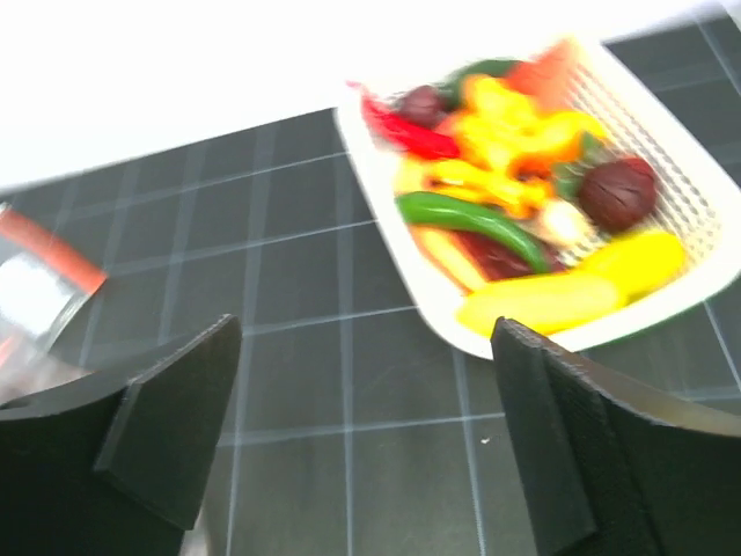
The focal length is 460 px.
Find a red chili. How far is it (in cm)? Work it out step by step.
Location: (425, 144)
Endpoints: (361, 106), (453, 158)
Span in pixels = √((453 − 361)² + (158 − 106)²) = 106 px
Physical span ≈ 11.0 cm
Distance from the camera = focal length × physical span ÷ span in pixels = 460 × 11.0 ÷ 106 = 47.7 cm
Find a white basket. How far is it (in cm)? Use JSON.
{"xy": [701, 199], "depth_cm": 33.4}
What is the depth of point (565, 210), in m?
0.393
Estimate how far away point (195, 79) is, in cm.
57.5
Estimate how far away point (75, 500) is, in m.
0.070
